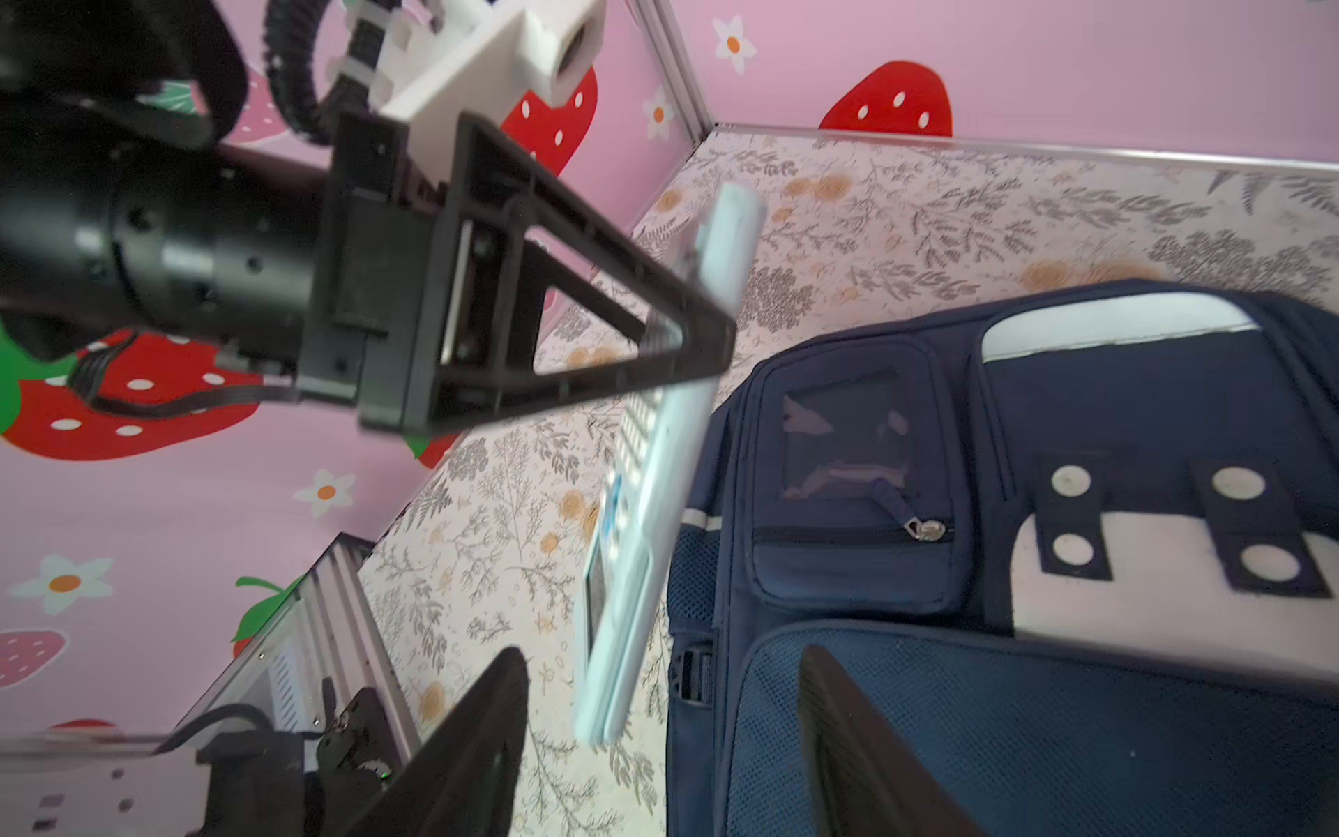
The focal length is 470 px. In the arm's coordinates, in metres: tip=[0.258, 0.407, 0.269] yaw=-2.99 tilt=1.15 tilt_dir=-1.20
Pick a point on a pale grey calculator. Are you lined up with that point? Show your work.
Pale grey calculator: at (653, 508)
Where the gripper would land if it went straight down: (841, 739)
Error right in the picture ≈ -0.009 m
Error up in the picture ≈ 0.044 m
Picture right, in the arm's axes = (cos(yaw), sin(yaw)) = (cos(-2.99), sin(-2.99)) = (-0.989, -0.151)
Picture up, in the arm's axes = (-sin(yaw), cos(yaw)) = (0.151, -0.989)
Move = error right × picture right + error up × picture up = -0.009 × (-0.989, -0.151) + 0.044 × (0.151, -0.989) = (0.016, -0.042) m
Target = tip + move = (0.258, 0.407) + (0.016, -0.042) = (0.274, 0.365) m
Length of the move = √(0.016² + (-0.042)²) = 0.045 m
Lined up (within 0.02 m)? 0.045 ≥ 0.02, so no
